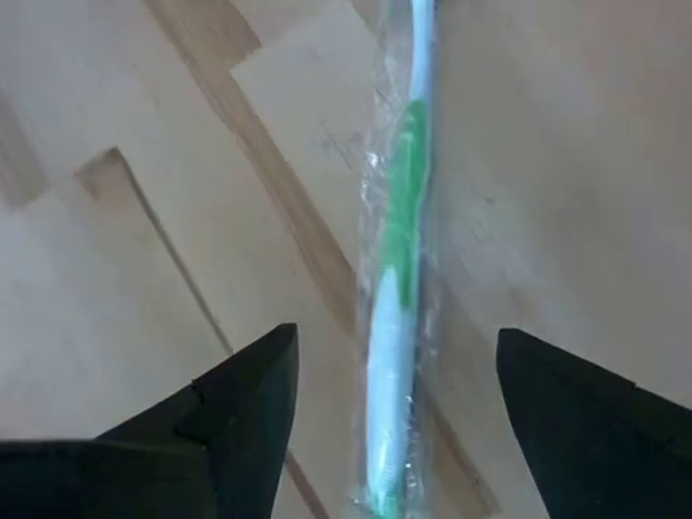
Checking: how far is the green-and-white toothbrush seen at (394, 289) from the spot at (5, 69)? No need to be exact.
around 0.15 m
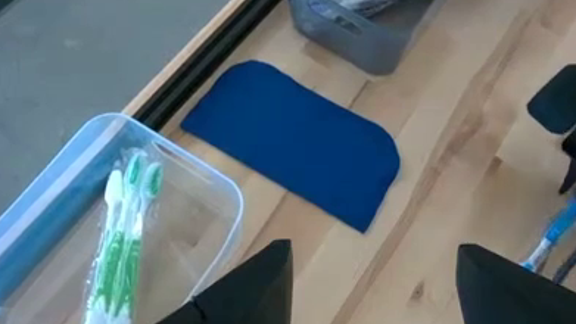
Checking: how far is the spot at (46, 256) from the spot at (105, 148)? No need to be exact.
around 0.10 m
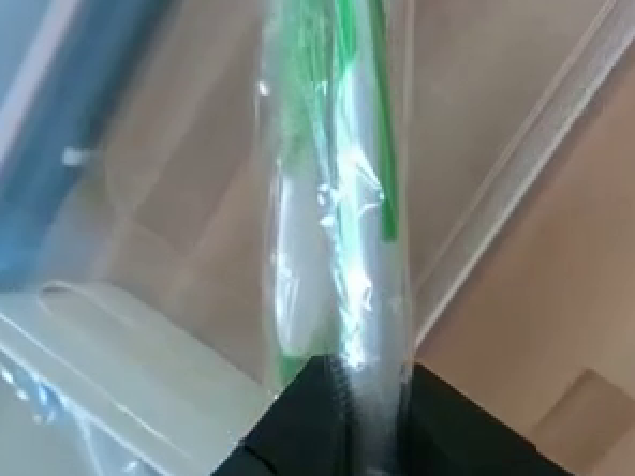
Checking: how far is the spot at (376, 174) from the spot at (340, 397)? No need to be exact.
around 0.03 m
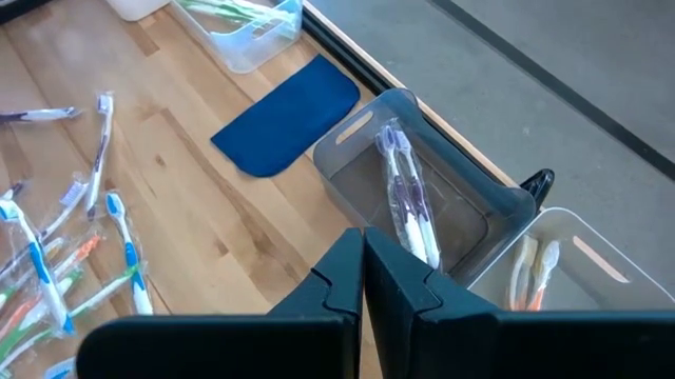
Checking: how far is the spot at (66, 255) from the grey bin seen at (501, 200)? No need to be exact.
around 0.49 m
